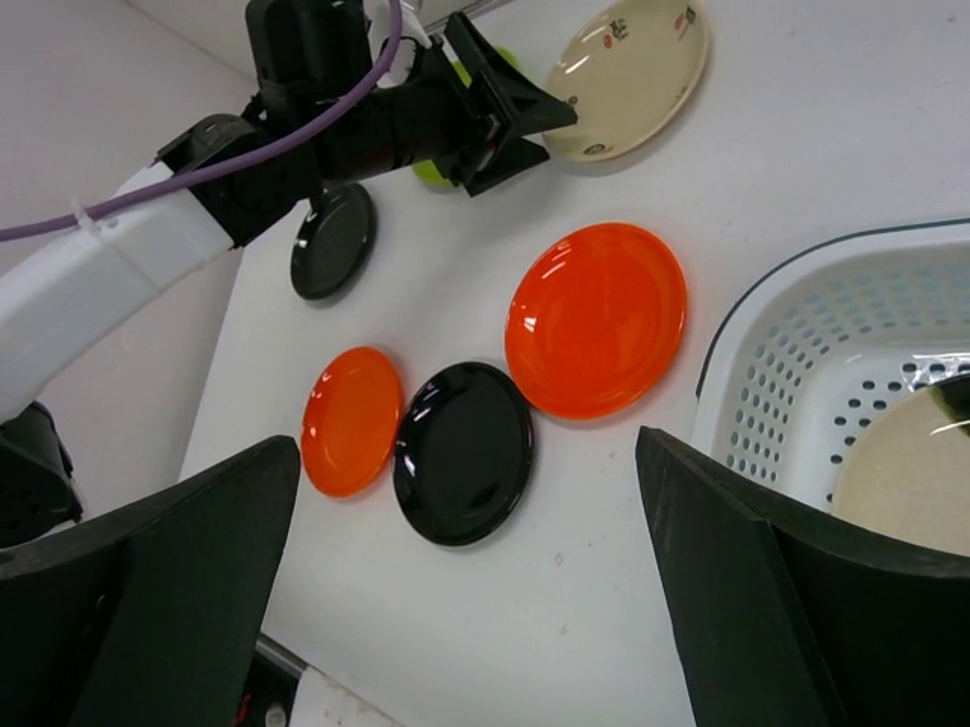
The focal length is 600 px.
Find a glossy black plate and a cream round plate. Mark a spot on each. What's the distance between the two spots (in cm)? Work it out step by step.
Glossy black plate: pixel (463, 453), depth ≈ 49.3 cm
Cream round plate: pixel (631, 67), depth ≈ 49.9 cm
Gap across the image ≈ 35.2 cm
Depth gap = 49.9 - 49.3 = 0.6 cm
Straight-line distance = √(gap across the image² + depth gap²) = √(35.2² + 0.6²) = 35.2 cm
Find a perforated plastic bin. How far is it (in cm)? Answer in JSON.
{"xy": [860, 321], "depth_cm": 30.8}
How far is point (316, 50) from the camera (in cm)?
36.3
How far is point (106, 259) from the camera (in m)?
0.341
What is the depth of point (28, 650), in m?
0.062
